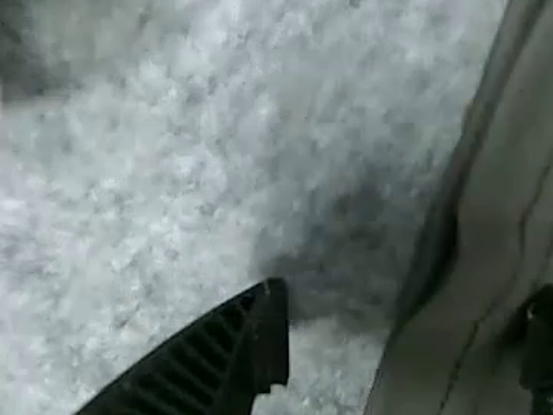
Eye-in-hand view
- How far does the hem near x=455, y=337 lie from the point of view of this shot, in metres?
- 0.122 m
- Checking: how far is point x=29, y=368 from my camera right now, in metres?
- 0.135 m
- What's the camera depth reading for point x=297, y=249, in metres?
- 0.116 m
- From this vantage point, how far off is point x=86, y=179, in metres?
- 0.111 m
